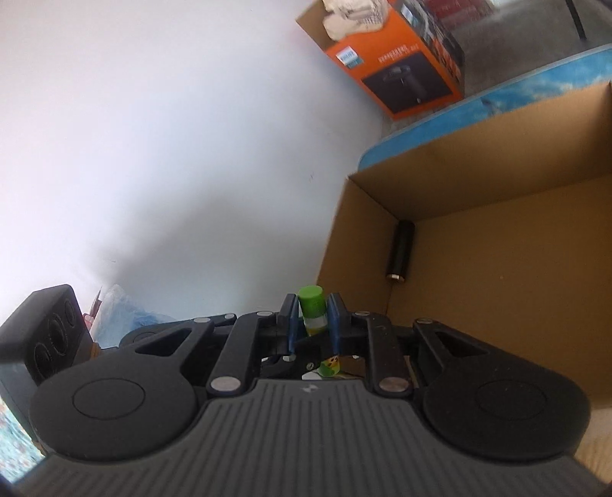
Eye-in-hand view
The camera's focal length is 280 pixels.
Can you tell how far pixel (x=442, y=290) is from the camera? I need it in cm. about 28.7 centimeters
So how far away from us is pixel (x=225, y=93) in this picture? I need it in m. about 0.921 meters
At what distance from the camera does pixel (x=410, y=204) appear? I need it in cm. about 33.0 centimeters
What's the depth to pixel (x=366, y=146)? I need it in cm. about 132.4 centimeters
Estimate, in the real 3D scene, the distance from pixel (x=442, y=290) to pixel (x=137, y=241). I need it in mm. about 774 millimeters
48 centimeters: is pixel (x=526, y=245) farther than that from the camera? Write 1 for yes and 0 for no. 0
